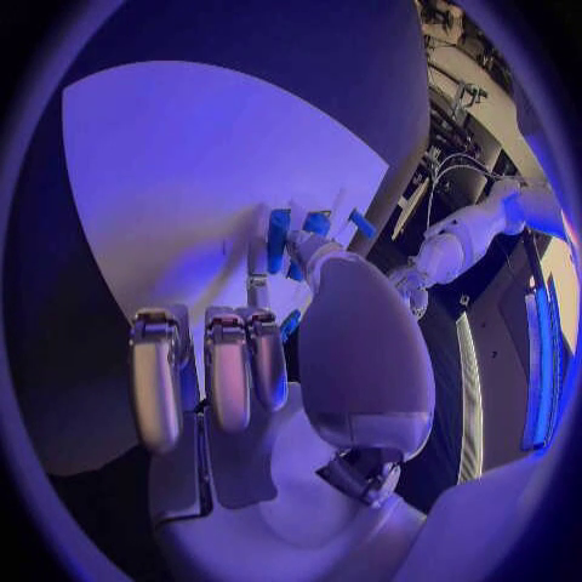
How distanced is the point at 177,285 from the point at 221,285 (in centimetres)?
4.2

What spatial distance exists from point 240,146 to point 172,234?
5.8 centimetres

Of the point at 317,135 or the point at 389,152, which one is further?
the point at 389,152

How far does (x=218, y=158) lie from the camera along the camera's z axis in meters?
0.07

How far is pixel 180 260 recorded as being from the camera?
0.10 m

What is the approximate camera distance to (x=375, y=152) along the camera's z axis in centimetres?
18.1

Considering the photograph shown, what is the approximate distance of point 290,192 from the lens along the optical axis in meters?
0.13

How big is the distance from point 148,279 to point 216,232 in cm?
5.4

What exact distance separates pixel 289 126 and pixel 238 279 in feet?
0.37

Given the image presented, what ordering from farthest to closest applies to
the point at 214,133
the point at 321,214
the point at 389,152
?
1. the point at 389,152
2. the point at 321,214
3. the point at 214,133

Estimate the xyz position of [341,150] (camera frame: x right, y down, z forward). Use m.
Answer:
(0.054, -0.113, 0.137)

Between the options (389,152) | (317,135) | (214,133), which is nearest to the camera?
(214,133)

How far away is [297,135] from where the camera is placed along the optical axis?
98mm

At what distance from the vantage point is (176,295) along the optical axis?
0.353 feet

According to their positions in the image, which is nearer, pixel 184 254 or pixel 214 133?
pixel 214 133

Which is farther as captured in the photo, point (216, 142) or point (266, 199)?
point (266, 199)

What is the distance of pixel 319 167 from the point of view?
0.13 metres

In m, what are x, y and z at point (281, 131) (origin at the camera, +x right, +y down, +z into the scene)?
(-0.004, -0.084, 0.089)

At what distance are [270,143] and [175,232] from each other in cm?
7.6

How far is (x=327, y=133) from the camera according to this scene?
0.372ft

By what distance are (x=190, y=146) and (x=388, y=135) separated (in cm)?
26.6

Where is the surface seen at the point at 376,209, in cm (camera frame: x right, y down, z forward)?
(21.9, -16.0, 35.0)

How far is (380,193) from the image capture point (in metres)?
0.30
